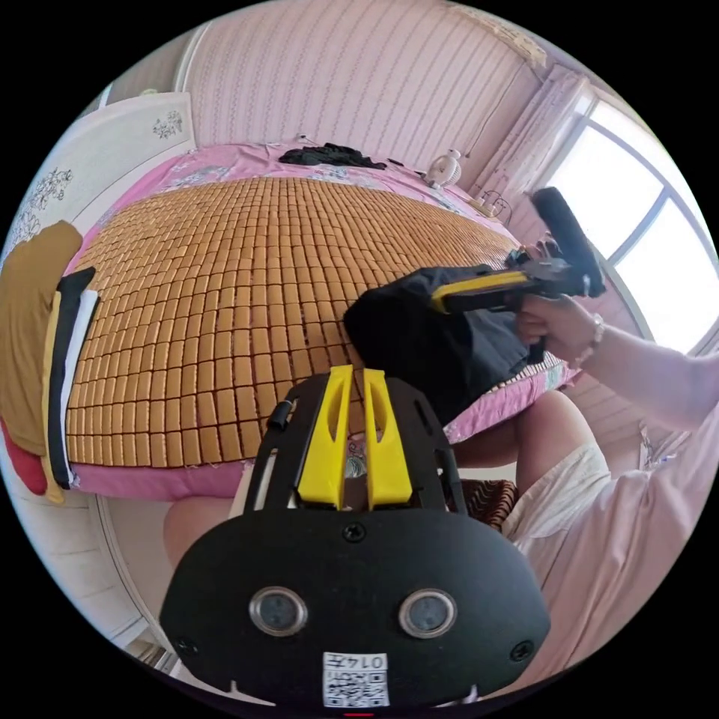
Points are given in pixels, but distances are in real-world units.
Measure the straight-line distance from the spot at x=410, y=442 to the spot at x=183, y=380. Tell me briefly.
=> Just about 11.4 inches.
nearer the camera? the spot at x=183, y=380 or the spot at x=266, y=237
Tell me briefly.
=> The spot at x=183, y=380, it seems.
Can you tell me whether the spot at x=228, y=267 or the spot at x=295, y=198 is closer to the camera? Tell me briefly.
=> The spot at x=228, y=267, it seems.
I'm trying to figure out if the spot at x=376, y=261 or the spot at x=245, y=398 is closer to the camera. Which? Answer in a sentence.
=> The spot at x=245, y=398 sits closer.
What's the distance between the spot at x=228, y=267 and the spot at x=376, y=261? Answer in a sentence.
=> It's about 12.2 inches.
